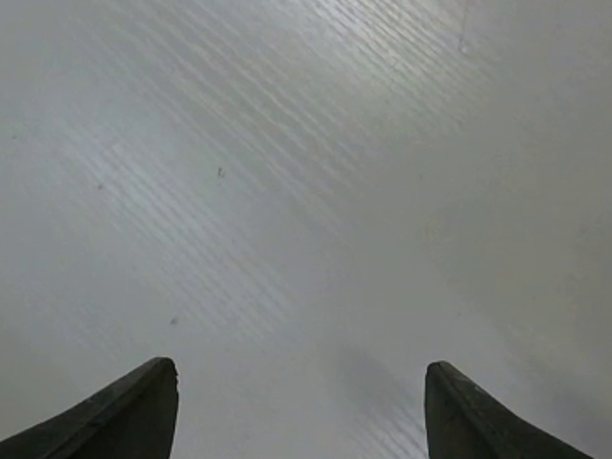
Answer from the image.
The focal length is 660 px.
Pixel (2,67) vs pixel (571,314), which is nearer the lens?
pixel (571,314)
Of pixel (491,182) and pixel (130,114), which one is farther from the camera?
pixel (130,114)
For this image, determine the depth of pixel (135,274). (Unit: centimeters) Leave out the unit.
25.9
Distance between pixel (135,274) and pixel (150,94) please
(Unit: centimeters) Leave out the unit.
6.9
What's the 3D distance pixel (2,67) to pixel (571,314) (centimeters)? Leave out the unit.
23.3
